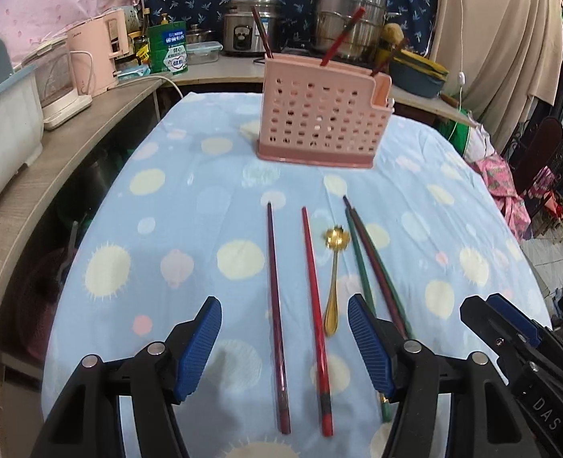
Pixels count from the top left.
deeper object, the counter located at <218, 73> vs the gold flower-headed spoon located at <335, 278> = counter
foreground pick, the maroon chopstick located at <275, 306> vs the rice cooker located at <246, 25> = maroon chopstick
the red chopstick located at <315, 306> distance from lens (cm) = 21.2
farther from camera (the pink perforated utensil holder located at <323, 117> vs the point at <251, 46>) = point at <251, 46>
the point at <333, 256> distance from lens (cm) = 25.3
